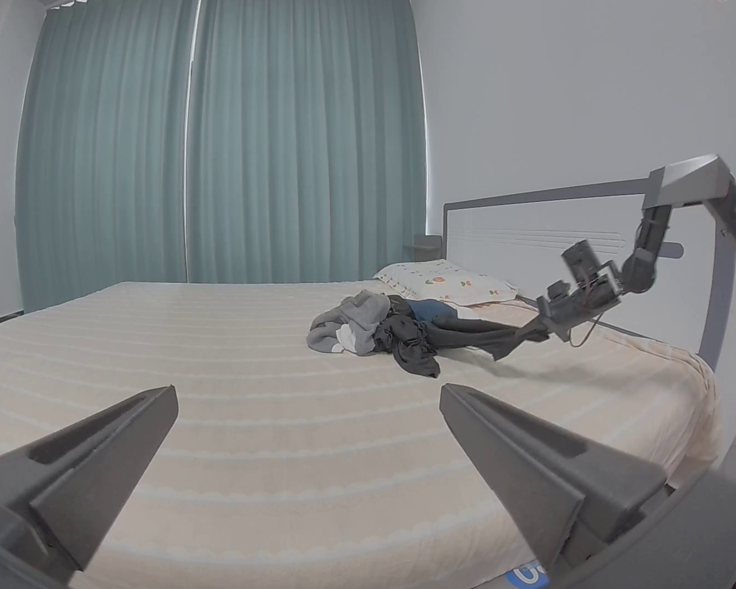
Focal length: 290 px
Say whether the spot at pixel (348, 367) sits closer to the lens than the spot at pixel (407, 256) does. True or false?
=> True
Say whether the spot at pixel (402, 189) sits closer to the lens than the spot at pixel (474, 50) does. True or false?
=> False
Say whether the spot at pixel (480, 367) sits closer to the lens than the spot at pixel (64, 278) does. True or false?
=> True
